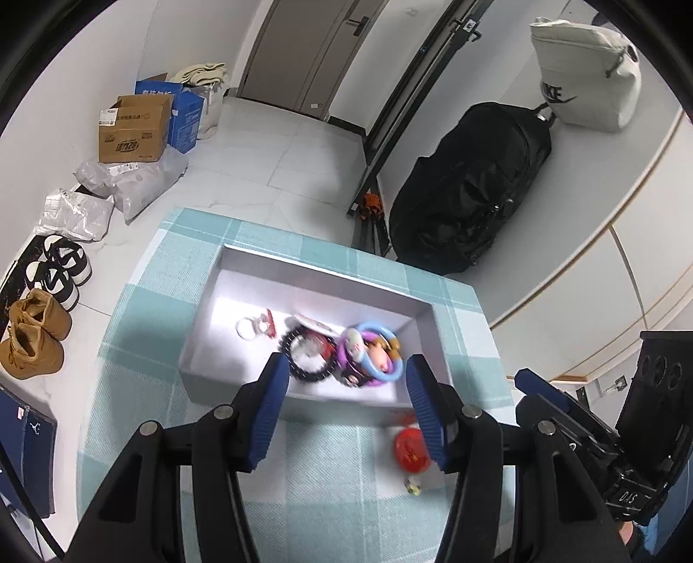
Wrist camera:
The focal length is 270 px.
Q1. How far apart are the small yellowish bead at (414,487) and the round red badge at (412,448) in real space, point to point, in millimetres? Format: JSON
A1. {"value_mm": 35}

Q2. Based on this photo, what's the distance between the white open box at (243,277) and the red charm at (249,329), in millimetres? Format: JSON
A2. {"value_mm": 43}

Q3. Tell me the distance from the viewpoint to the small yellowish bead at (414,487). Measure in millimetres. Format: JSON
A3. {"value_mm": 169}

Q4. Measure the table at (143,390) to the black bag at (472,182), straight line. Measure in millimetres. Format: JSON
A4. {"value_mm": 535}

